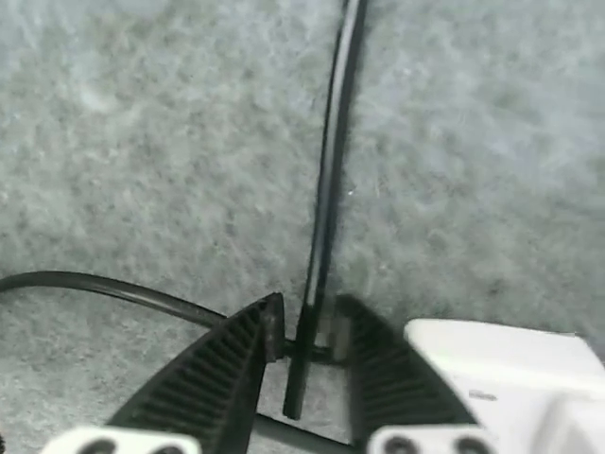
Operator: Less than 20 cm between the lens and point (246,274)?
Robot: yes
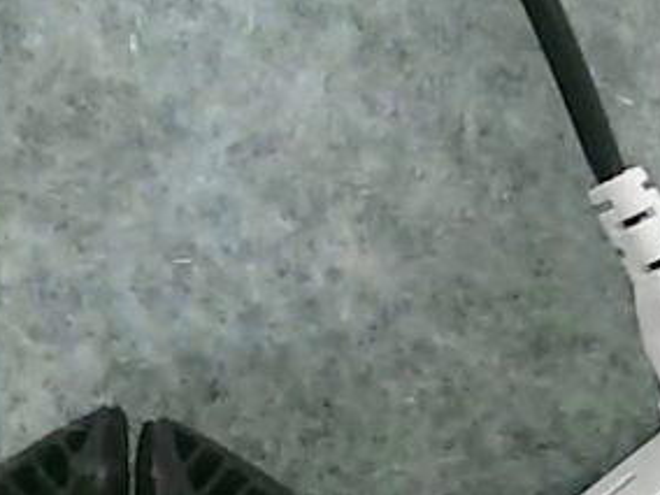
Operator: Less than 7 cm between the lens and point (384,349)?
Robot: no
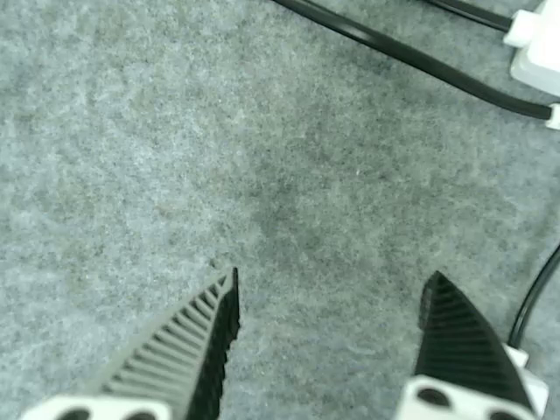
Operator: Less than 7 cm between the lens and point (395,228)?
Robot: no
